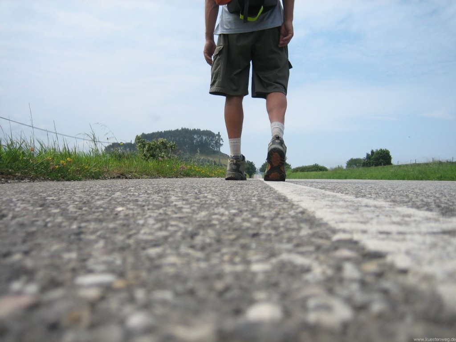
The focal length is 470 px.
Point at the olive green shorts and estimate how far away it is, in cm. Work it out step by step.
Position in the image: (241, 60)
Endpoints: (211, 71), (287, 58)
Size in pixels = sqrt((287 - 211)**2 + (71 - 58)**2) = 77 px
Physical size ~ 43.1 cm
Distance = focal length * physical size / size in pixels = 470 * 43.1 / 77 = 263.1 cm
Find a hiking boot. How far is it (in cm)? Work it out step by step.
Position in the image: (276, 160)
Endpoints: (274, 181), (278, 135)
Size in pixels = sqrt((278 - 274)**2 + (181 - 135)**2) = 46 px
Physical size ~ 23.9 cm
Distance = focal length * physical size / size in pixels = 470 * 23.9 / 46 = 244.2 cm
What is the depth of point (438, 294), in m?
1.007
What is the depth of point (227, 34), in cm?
261.4
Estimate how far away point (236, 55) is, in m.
2.627
